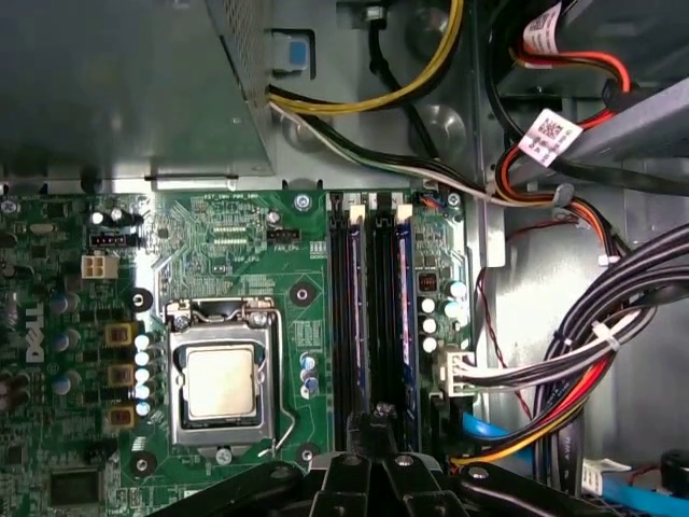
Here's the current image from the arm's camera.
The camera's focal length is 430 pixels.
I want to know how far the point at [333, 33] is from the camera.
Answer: 21.9 centimeters
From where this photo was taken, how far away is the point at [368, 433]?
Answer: 13.5 centimeters
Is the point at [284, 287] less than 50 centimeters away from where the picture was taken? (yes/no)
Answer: yes
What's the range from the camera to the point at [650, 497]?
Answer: 17.2 centimeters
